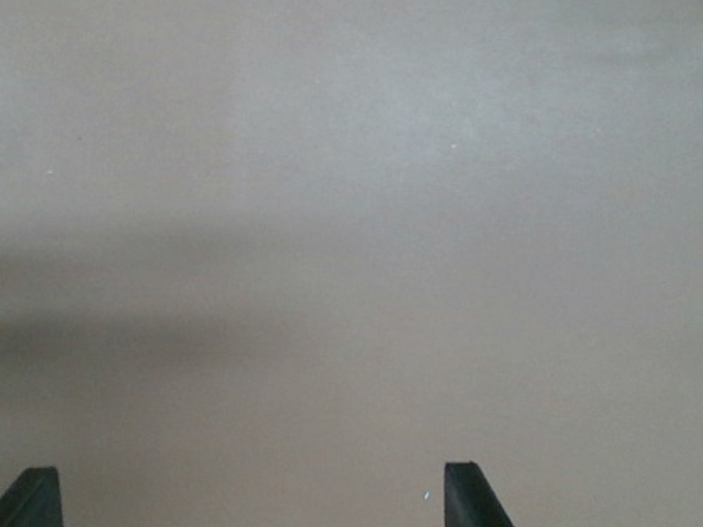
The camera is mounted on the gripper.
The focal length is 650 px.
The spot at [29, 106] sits 53 cm from the camera.
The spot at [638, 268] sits 58 cm from the camera.
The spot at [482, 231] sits 57 cm from the camera.
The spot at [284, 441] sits 59 cm from the camera.
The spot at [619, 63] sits 55 cm from the camera.
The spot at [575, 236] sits 58 cm from the camera.
